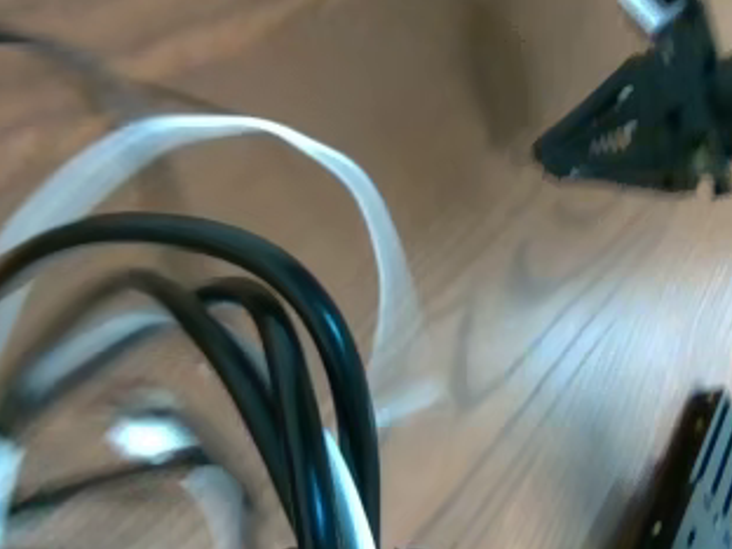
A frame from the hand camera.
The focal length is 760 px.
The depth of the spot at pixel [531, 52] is 21.7 inches.
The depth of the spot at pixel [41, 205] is 11.3 inches.
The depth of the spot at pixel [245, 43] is 14.7 inches.
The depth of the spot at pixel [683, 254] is 25.2 inches.
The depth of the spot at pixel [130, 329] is 11.8 inches.
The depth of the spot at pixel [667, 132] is 15.8 inches.
